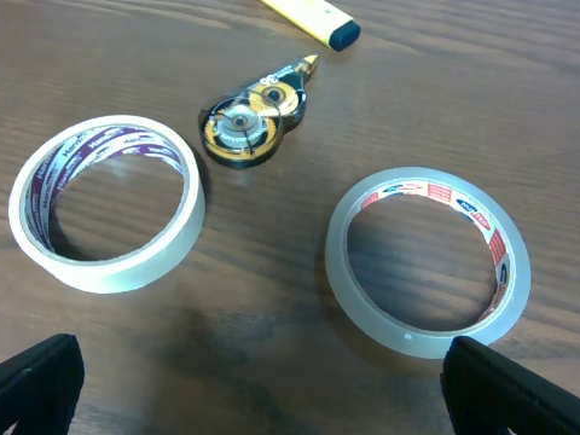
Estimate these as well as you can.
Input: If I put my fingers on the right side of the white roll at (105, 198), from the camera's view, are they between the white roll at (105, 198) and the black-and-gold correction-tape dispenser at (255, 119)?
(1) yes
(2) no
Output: 1
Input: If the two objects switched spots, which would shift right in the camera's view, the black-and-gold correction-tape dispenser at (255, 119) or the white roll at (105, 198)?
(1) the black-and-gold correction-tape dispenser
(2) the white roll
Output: 2
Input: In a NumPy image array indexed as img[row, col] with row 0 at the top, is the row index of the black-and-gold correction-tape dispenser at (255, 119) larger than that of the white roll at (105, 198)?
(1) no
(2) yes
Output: 1
